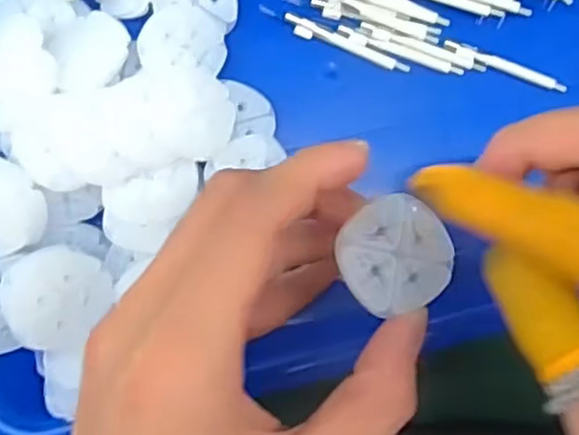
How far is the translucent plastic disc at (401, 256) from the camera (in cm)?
21.6
